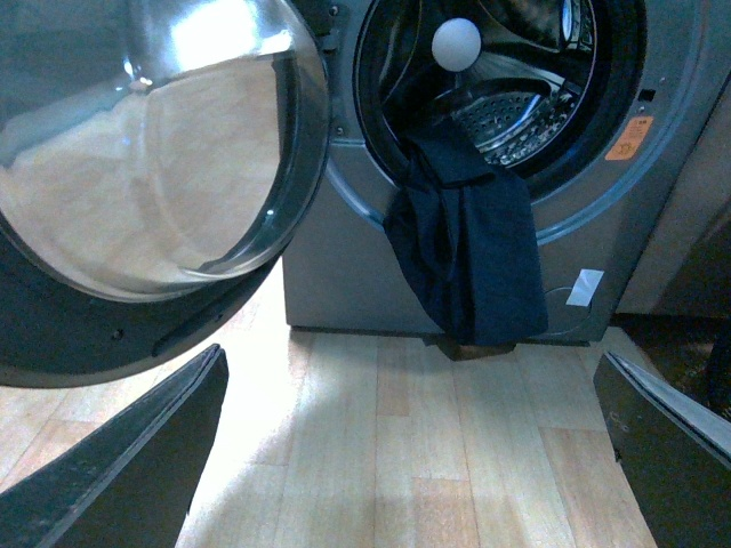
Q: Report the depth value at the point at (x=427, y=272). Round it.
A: Approximately 80cm.
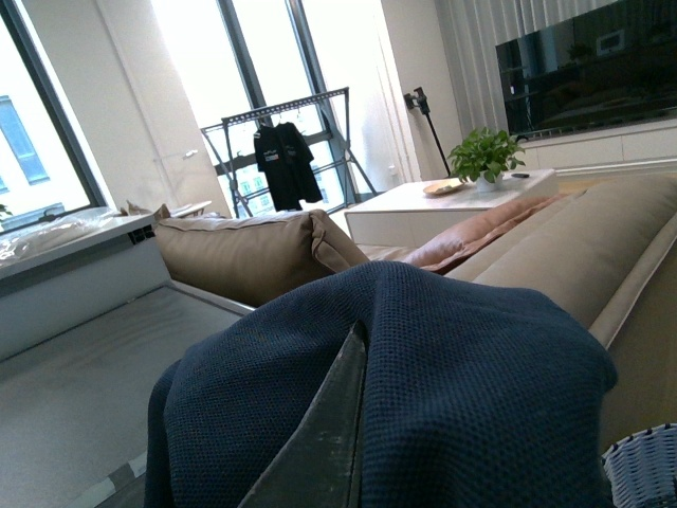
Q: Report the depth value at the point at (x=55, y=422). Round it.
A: Approximately 35cm.
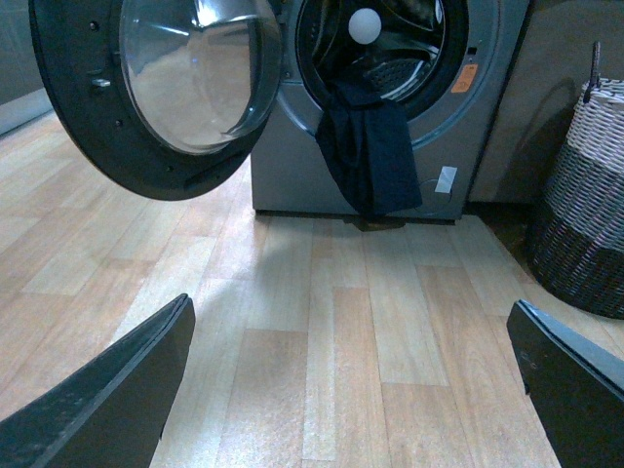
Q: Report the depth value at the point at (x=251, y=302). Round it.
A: Approximately 87cm.
